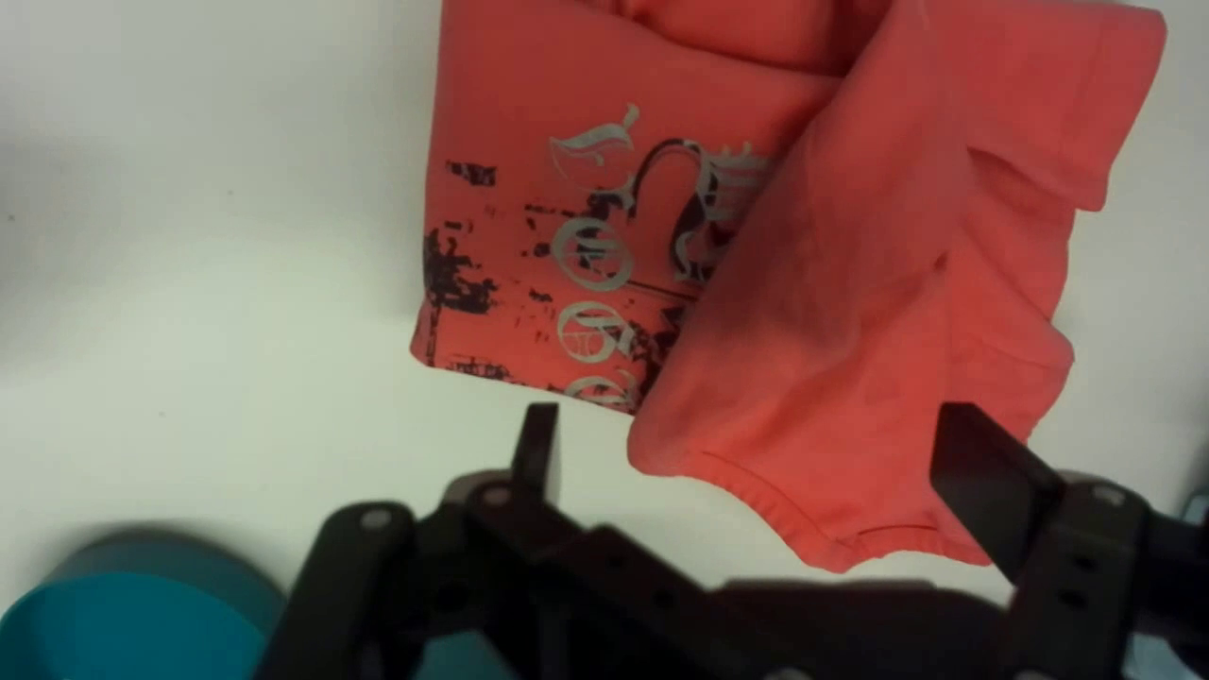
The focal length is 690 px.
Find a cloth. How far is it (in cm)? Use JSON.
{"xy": [862, 144], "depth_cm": 18.9}
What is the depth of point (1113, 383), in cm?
30.2
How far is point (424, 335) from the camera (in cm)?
23.6
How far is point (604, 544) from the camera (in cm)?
9.6
